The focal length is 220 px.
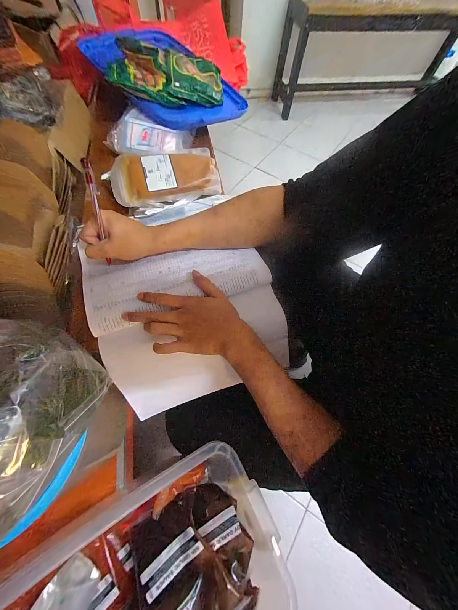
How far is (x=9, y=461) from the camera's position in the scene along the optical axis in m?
0.201

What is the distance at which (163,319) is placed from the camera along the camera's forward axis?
324mm

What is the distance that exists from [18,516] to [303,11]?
80.72 inches

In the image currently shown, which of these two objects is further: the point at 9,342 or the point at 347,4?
the point at 347,4

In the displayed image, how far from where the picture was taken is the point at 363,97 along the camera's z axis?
5.056ft

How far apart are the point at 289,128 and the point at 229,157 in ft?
2.017

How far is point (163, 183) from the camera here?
17.43 inches

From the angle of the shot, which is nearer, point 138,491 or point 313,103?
point 138,491

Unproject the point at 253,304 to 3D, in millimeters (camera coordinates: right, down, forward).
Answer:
(41, -1, 382)

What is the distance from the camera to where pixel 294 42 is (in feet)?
4.215

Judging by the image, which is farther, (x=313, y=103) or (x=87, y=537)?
(x=313, y=103)

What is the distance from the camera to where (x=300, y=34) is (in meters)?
1.247

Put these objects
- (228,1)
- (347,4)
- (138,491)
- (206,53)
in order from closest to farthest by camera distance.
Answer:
(138,491) → (206,53) → (347,4) → (228,1)

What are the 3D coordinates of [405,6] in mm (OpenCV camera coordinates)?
(952, -1619, 1237)

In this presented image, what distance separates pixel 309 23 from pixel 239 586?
2.121 meters

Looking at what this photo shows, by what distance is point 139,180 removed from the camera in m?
0.435

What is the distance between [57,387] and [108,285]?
165 millimetres

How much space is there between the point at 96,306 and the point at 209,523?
15.82 inches

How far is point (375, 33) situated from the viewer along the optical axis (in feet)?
4.003

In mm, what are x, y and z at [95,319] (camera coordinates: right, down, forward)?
(-202, 22, 332)

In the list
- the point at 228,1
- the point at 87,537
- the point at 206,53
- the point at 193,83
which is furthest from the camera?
the point at 228,1

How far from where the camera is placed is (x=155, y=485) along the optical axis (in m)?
0.321

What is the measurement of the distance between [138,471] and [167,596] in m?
0.192
